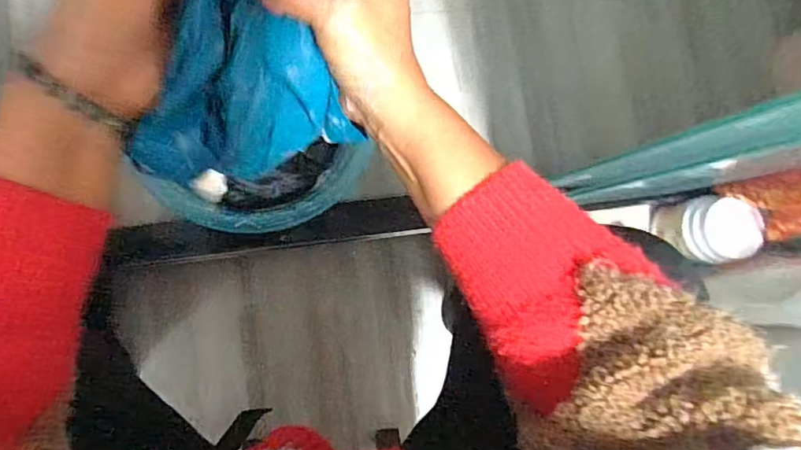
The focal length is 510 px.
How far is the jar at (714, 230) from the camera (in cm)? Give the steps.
Edges: (650, 230), (765, 230)
True size: about 17.4 cm
Size in the image = 765 - 650 = 115 px
Distance from the camera = focal length * true size / size in the image = 510 * 17.4 / 115 = 77.2 cm
